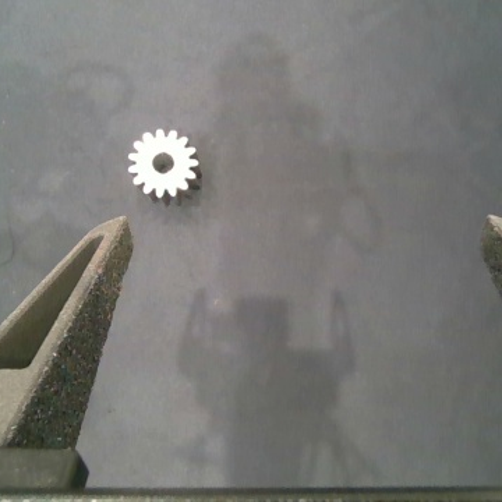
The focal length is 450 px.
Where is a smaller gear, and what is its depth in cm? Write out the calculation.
Location: (163, 169)
Edge pixels: (152, 135), (176, 197)
Size in the image = sqrt((176 - 152)^2 + (197 - 135)^2) = 66 px
Physical size: about 4.9 cm
Distance = focal length * physical size / size in the image = 450 * 4.9 / 66 = 33.4 cm
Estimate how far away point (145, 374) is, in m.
0.345
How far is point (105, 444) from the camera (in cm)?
33.9
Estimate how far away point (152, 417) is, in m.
0.342
